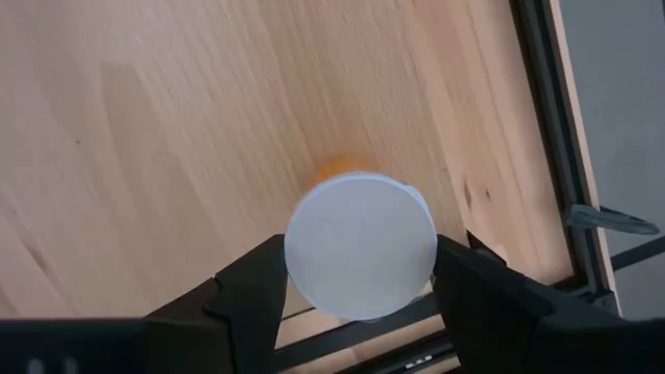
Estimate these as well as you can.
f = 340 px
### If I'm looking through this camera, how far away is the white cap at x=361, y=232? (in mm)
The depth is 95 millimeters.

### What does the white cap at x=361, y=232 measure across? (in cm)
I'd put it at 4.3 centimeters.

